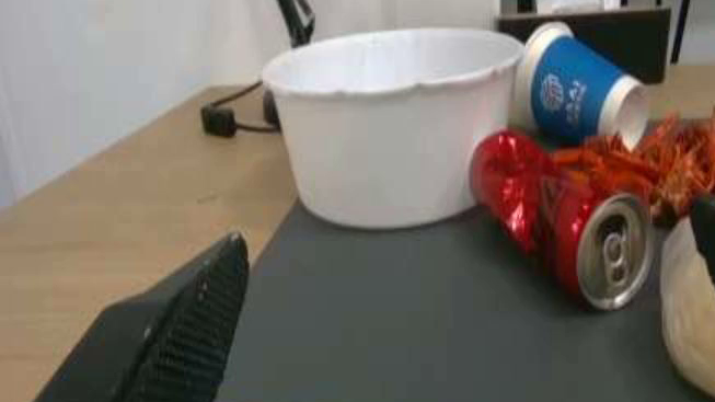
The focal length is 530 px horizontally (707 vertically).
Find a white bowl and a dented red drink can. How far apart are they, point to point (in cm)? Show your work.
White bowl: at (385, 112), depth ≈ 37.4 cm
Dented red drink can: at (590, 236), depth ≈ 29.7 cm
Offset across the image ≈ 13.3 cm
Depth offset = 37.4 - 29.7 = 7.7 cm
Total distance = √(offset across the image² + depth offset²) = √(13.3² + 7.7²) = 15.4 cm
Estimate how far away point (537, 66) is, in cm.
53.9
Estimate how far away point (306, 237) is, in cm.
42.2
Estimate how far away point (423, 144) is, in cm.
38.8
